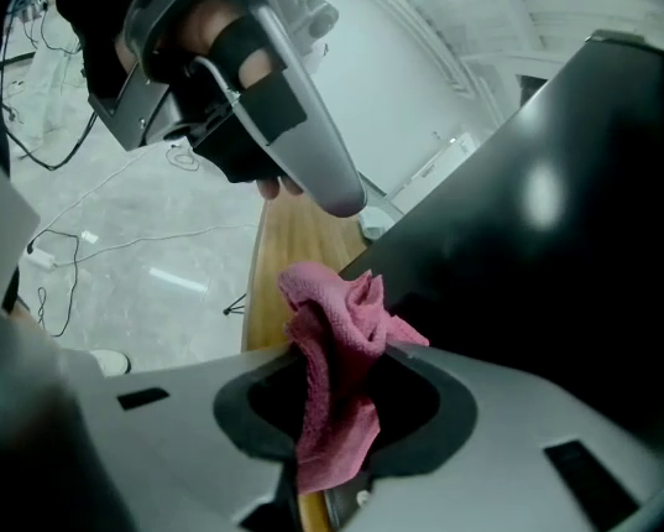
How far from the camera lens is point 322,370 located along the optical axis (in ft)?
0.28

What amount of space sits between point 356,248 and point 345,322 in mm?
370

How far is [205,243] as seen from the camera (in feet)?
3.54

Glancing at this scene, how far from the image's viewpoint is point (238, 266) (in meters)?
1.14

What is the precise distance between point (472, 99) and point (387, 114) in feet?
4.86

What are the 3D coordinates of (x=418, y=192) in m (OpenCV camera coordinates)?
(1.776, -1.498, 3.415)

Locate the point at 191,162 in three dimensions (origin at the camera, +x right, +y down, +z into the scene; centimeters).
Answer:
(-124.7, -86.3, 127.7)

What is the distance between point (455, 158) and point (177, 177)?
4208 mm

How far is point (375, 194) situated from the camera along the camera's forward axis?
325.7 centimetres

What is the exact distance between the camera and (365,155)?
2821 mm

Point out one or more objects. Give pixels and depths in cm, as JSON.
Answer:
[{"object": "crumpled pink cloth", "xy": [336, 361], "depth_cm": 8.8}]

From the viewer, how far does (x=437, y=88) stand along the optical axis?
190.7 cm

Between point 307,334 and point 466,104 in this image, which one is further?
point 466,104

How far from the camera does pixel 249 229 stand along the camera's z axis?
4.419 ft

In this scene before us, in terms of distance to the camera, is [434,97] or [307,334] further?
[434,97]

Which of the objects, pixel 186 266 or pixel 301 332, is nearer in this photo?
pixel 301 332

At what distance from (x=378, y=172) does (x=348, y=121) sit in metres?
1.07

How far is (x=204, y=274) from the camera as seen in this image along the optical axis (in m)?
0.99
